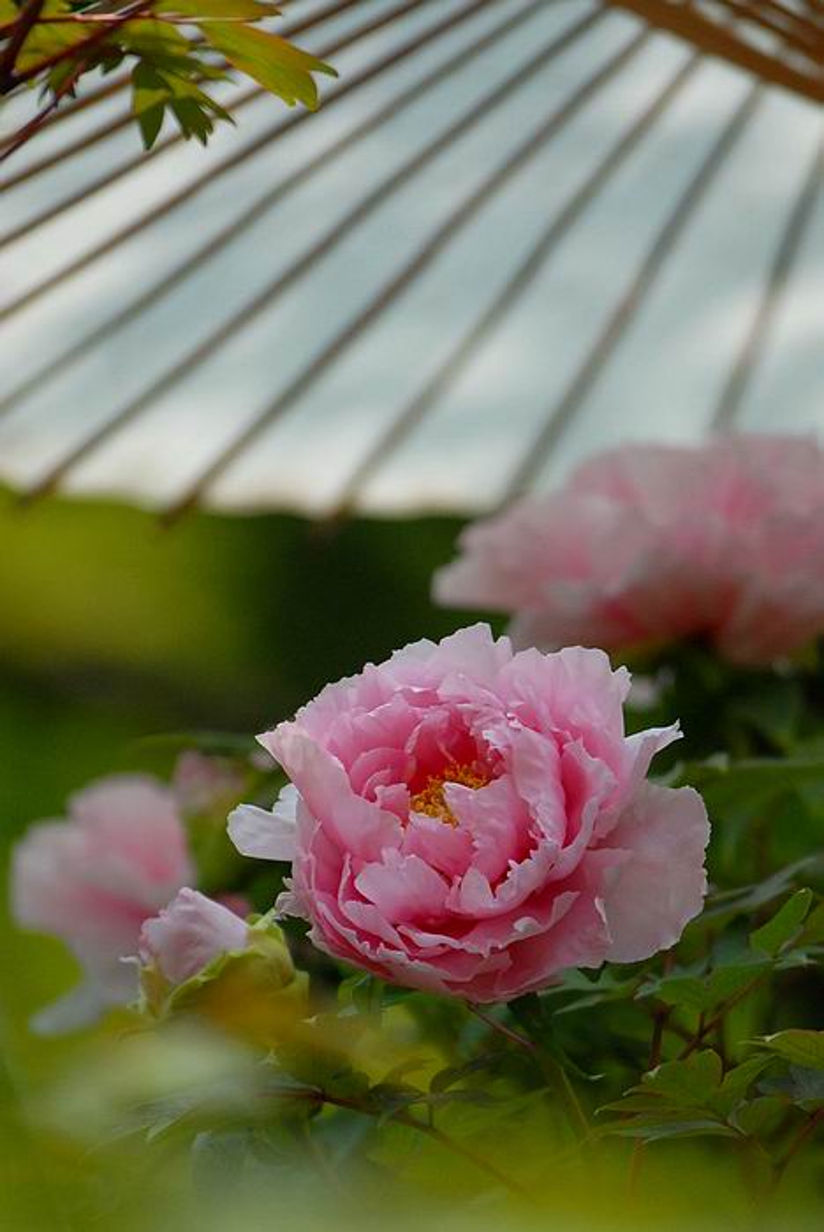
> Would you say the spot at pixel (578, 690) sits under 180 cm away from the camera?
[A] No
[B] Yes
[B] Yes
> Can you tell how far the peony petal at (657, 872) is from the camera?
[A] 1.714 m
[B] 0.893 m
[B] 0.893 m
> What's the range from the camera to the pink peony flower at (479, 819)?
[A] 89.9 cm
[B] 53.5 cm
[A] 89.9 cm
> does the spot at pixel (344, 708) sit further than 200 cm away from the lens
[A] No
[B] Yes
[A] No
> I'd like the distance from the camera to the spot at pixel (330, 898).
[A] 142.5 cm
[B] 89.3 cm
[B] 89.3 cm
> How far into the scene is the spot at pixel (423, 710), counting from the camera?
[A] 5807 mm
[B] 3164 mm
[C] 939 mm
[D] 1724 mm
[C] 939 mm
